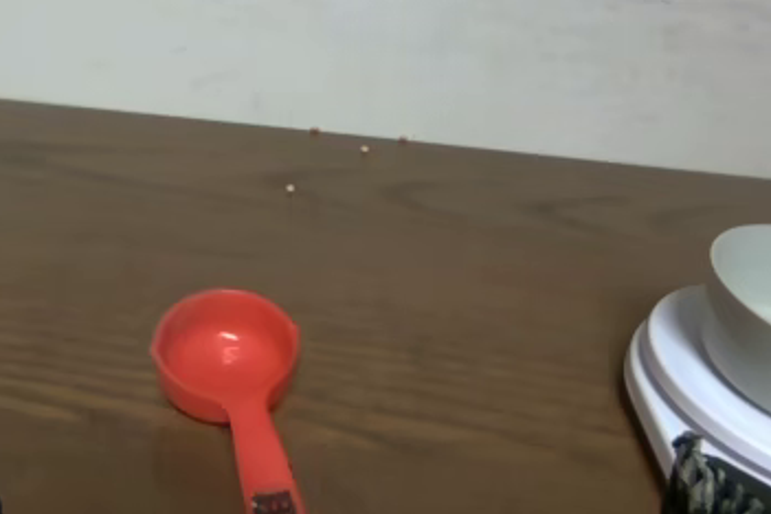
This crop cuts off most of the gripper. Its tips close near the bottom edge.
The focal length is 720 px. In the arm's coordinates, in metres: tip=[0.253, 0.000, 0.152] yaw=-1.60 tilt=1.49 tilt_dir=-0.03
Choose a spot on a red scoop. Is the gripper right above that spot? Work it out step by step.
Red scoop: at (227, 337)
Going straight down, the gripper lands: below the picture
Error right in the picture ≈ -0.037 m
Error up in the picture ≈ 0.208 m
Picture right, in the arm's axes = (cos(yaw), sin(yaw)) = (cos(-1.60), sin(-1.60)) = (-0.029, -1.000)
Picture up, in the arm's axes = (-sin(yaw), cos(yaw)) = (1.000, -0.029)
Move = error right × picture right + error up × picture up = -0.037 × (-0.029, -1.000) + 0.208 × (1.000, -0.029) = (0.209, 0.031) m
Target = tip + move = (0.253, 0.000) + (0.209, 0.031) = (0.462, 0.031) m
Length of the move = √(0.209² + 0.031²) = 0.211 m
Lined up (within 0.02 m)? 0.211 ≥ 0.02, so no
